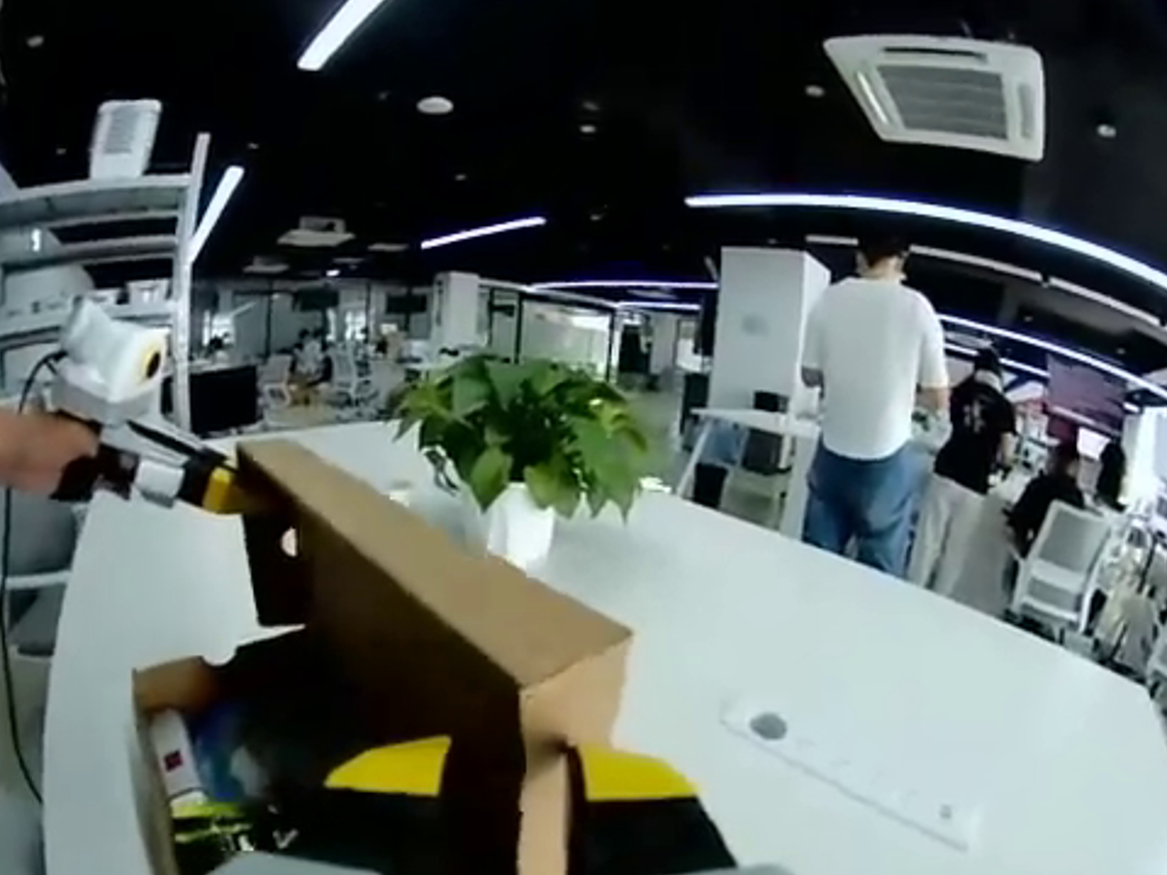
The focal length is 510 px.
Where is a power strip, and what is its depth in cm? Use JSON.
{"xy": [793, 739], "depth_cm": 39.8}
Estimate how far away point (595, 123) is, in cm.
274.7
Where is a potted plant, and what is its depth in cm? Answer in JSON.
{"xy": [544, 442], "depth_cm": 66.1}
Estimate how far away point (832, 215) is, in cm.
350.4
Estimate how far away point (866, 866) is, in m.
0.243
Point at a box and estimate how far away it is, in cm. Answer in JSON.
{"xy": [468, 620], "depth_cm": 13.2}
